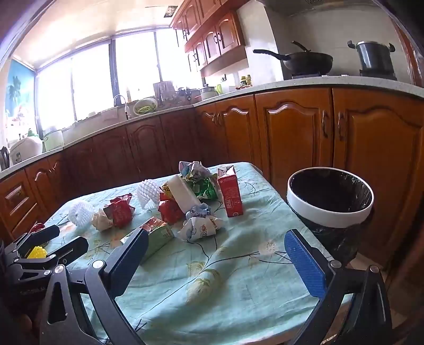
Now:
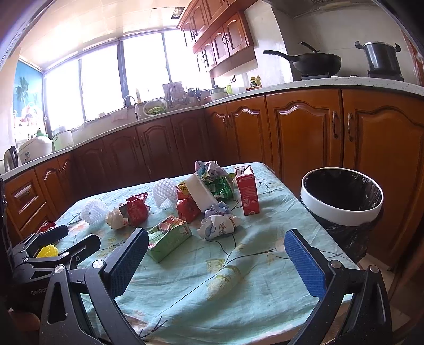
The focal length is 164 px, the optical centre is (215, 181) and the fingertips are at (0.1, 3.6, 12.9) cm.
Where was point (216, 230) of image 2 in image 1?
[197, 232]
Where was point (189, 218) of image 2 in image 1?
[171, 220]
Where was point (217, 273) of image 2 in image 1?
[197, 276]
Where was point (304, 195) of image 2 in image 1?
[289, 196]
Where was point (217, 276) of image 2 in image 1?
[197, 279]
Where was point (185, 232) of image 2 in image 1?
[167, 234]
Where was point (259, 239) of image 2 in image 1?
[241, 242]
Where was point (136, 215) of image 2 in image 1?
[121, 217]
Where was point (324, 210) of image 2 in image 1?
[310, 212]
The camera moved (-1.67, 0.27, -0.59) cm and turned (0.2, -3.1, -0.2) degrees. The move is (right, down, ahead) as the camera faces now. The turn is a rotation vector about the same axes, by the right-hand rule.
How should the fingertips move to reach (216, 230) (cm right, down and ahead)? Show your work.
Same point in image 1: (197, 232)
Lens distortion: too large to triangulate
Depth ≈ 24.7 cm
Right of the camera = (x - centre x) * depth / focal length = (216 - 215) * 24.7 / 164 = 0.2 cm
Down from the camera = (y - centre y) * depth / focal length = (230 - 181) * 24.7 / 164 = 7.4 cm
From the fingertips = (right, down, depth) - fingertips = (0.2, 7.4, 24.7) - (0.1, 3.6, 12.9) = (0.1, 3.8, 11.8) cm
Would closing now pinch that exact spot? no
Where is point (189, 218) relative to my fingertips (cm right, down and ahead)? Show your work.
Same point in image 1: (171, 220)
Lens distortion: small
With the camera's turn undone = (171, 220) rotated by (-0.2, 3.1, 0.2) degrees = (180, 220)
Parallax in x = 180 - 189 = -9 px, too small to triangulate
Depth ≈ 30.9 cm
Right of the camera ≈ -5.0 cm
Down from the camera ≈ 7.1 cm
From the fingertips = (right, down, depth) - fingertips = (-5.0, 7.1, 30.9) - (0.1, 3.6, 12.9) = (-5.1, 3.5, 18.0) cm
Would closing now pinch that exact spot? no
